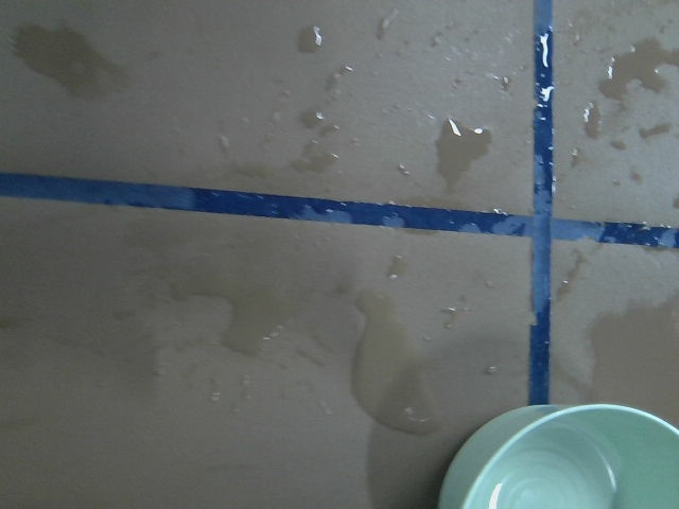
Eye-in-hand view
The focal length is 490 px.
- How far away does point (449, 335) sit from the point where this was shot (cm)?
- About 22.5 cm
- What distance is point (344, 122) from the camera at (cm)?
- About 22.3 cm
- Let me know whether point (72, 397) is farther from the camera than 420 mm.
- Nope
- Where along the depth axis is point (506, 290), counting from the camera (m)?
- About 0.230 m
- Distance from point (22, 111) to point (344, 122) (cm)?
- About 13.5 cm
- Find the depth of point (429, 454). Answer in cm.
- About 22.2 cm
